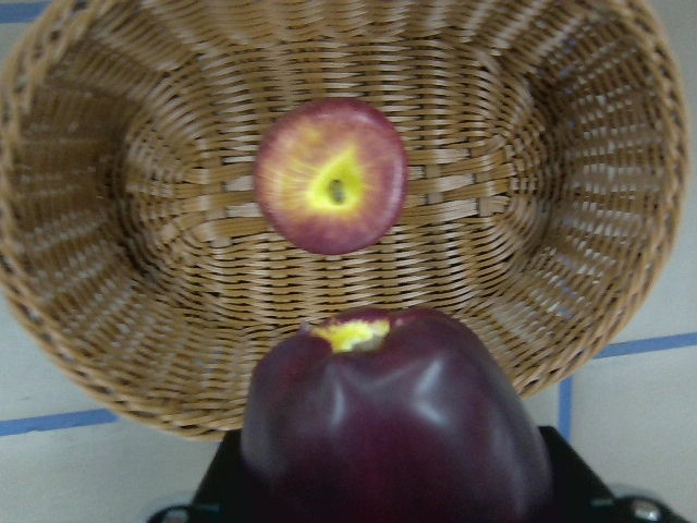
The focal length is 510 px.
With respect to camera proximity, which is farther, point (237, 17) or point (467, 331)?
point (237, 17)

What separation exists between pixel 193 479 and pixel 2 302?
161 mm

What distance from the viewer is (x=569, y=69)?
0.290 m

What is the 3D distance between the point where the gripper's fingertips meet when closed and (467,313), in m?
0.181

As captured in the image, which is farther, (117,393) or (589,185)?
(589,185)

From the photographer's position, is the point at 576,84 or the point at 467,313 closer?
the point at 576,84

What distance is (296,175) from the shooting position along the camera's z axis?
227 mm

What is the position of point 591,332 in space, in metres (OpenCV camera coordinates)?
(0.137, 0.040, 0.287)

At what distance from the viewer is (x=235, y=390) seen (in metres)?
0.274

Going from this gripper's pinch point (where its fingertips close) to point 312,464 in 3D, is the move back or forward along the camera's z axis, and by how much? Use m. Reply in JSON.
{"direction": "back", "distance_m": 0.024}

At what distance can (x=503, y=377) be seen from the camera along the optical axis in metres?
0.159

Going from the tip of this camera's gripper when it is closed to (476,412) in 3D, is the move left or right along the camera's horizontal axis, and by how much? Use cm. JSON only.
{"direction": "right", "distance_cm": 2.3}

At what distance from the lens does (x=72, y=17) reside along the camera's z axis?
21.5 centimetres

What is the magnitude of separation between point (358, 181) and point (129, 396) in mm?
153

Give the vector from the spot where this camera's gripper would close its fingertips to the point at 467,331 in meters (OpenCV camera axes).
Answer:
(0.027, -0.035, 0.006)

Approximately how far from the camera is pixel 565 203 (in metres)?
0.326

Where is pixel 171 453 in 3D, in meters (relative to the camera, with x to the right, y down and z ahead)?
(-0.116, 0.125, 0.328)

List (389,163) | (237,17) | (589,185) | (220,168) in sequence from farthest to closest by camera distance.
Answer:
1. (589,185)
2. (220,168)
3. (237,17)
4. (389,163)

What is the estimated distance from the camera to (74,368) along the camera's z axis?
0.241 meters

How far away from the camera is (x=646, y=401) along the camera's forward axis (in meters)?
0.374

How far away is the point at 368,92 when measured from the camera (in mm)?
294

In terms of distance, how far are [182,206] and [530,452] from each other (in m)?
0.228

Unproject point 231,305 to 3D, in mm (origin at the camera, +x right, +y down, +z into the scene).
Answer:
(-71, 26, 300)

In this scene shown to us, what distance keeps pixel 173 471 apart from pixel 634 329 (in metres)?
0.331

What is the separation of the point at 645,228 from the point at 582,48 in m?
0.105

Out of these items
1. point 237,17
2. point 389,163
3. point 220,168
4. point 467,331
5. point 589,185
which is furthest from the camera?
point 589,185

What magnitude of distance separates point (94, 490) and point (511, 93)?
0.364 m
